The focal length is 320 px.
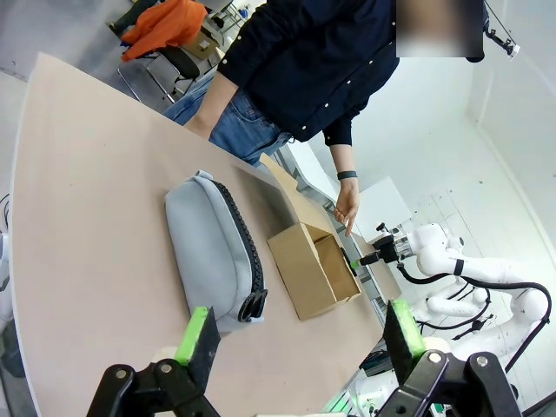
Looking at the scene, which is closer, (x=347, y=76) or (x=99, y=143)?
(x=99, y=143)

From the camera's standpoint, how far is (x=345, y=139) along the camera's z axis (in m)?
1.00

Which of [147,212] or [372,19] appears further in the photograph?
[372,19]

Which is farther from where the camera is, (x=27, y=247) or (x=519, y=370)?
(x=519, y=370)

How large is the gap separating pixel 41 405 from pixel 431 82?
3.10 metres

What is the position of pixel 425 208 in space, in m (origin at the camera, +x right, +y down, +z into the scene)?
(1.704, -0.050, 3.388)

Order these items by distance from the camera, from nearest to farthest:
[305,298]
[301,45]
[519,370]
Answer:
[305,298] → [301,45] → [519,370]

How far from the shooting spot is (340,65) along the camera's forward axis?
0.72 m

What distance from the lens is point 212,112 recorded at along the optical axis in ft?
2.51

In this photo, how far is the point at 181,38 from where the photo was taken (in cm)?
177.3

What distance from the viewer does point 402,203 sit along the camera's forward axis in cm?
242.0

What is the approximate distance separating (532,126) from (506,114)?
34.7 centimetres

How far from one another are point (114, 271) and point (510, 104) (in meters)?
3.23

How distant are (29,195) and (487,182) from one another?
390.8 cm

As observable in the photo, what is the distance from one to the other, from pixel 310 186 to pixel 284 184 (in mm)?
742

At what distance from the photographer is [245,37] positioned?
2.216 feet

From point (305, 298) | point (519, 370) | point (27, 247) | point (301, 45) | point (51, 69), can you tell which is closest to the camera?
point (27, 247)

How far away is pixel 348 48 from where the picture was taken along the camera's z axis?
68.3 centimetres

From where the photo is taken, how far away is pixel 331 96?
80.4 cm

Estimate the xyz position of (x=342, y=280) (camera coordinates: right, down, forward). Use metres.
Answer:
(0.171, 0.177, 0.810)

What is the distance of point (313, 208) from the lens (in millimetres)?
819

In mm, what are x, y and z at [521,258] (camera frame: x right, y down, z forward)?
(2742, 509, 2779)

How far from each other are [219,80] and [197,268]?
53.8cm
